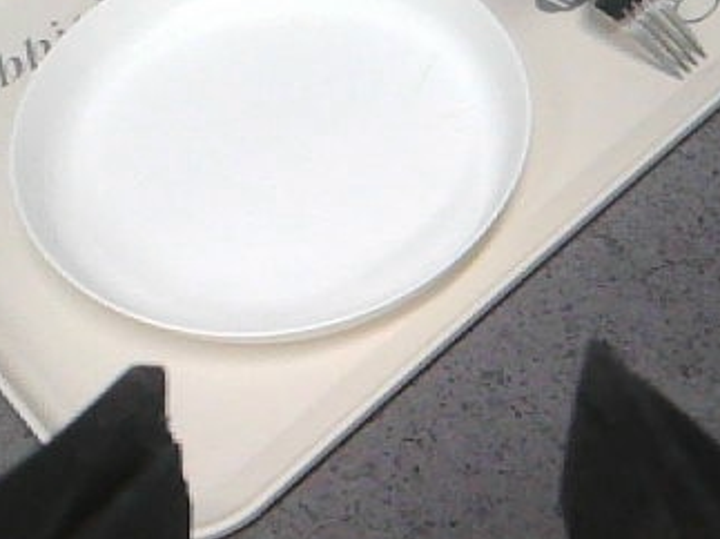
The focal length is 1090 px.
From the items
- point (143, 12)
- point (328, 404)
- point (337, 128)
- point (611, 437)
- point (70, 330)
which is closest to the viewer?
point (611, 437)

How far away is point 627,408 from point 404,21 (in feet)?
1.10

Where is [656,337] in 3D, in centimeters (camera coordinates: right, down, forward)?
(9.3, 2.1, 34.4)

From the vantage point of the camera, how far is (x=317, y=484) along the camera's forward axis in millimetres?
328

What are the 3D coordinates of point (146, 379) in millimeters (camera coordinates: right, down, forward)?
(-21, 11, 108)

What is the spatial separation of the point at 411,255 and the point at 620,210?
0.07 m

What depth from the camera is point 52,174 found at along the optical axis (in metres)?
0.39

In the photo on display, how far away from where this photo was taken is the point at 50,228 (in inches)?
14.65

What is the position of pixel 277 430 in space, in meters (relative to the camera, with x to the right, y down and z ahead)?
(-0.025, 0.049, 0.338)

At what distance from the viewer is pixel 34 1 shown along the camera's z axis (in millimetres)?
455

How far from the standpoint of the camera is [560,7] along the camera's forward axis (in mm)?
426

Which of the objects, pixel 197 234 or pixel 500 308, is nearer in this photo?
pixel 500 308

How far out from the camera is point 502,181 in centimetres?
37.3

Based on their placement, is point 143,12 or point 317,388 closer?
point 317,388

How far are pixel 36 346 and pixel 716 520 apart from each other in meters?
0.31

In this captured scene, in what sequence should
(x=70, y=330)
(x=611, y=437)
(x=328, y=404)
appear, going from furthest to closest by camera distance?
(x=70, y=330) → (x=328, y=404) → (x=611, y=437)

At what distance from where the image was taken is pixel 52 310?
1.211 ft

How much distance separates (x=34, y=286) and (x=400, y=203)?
127mm

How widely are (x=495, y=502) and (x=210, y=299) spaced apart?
0.374ft

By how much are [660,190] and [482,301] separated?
0.08 metres

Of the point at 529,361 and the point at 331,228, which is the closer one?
the point at 529,361

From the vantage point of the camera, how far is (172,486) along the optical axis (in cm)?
10.9

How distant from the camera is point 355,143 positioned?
39.5cm
